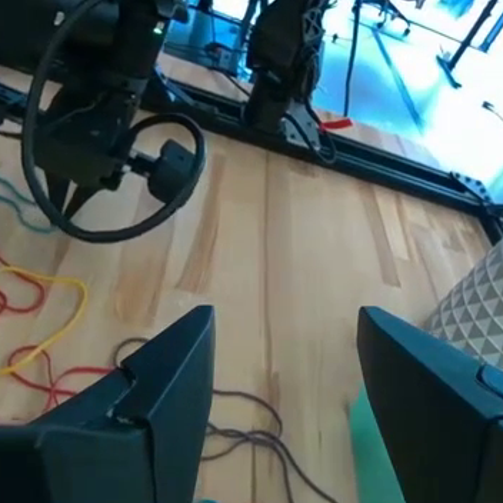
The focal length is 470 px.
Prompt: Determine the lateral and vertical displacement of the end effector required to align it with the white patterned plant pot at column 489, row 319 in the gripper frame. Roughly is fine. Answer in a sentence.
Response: To center the white patterned plant pot at column 489, row 319 on the tool axis, the gripper moves 19 cm right and 14 cm down.

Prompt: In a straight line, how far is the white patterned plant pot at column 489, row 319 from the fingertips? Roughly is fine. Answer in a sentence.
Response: The white patterned plant pot is located 35 cm from the end effector's fingertips.

